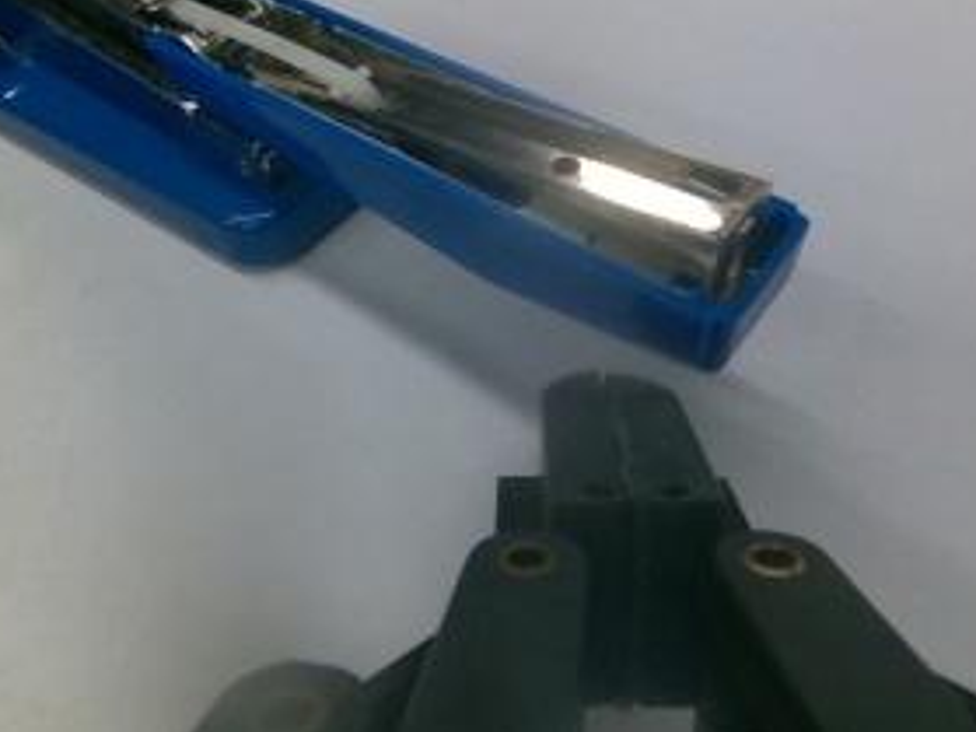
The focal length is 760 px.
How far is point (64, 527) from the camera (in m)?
0.117
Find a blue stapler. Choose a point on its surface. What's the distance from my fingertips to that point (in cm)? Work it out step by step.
Where the fingertips would meet: at (594, 432), depth ≈ 11.2 cm
Blue stapler: at (253, 117), depth ≈ 13.0 cm
Forward = object depth − fingertip depth = 13.0 − 11.2 = 1.8 cm
Right of the fingertips ≈ -5.7 cm
Down from the fingertips ≈ -5.3 cm
Total distance = √(forward² + right² + down²) = √(1.8² + (-5.7)² + (-5.3)²) = 8.0 cm
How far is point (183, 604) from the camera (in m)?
0.110
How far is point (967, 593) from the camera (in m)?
0.109
